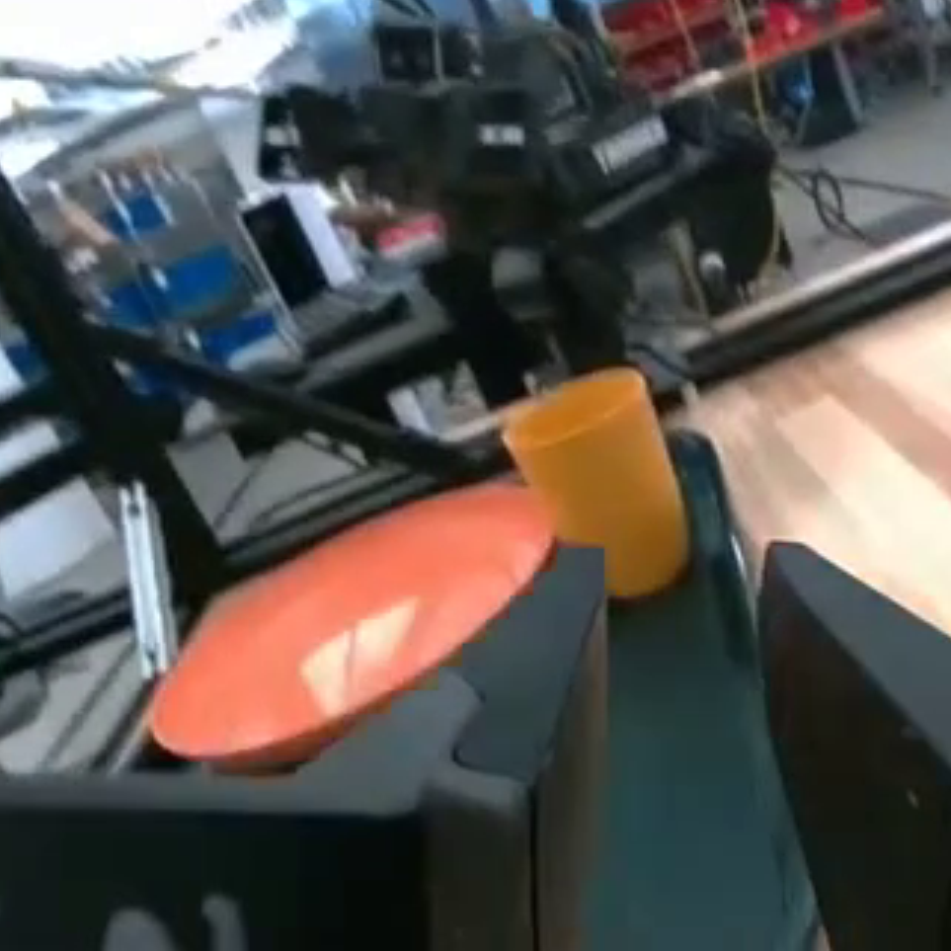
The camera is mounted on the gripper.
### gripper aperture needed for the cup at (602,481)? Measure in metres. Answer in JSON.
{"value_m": 0.067}

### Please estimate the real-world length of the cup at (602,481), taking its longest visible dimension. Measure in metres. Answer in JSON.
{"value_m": 0.121}

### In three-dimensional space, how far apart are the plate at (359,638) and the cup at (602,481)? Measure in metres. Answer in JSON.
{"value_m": 0.209}

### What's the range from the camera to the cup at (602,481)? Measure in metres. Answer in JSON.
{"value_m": 0.473}

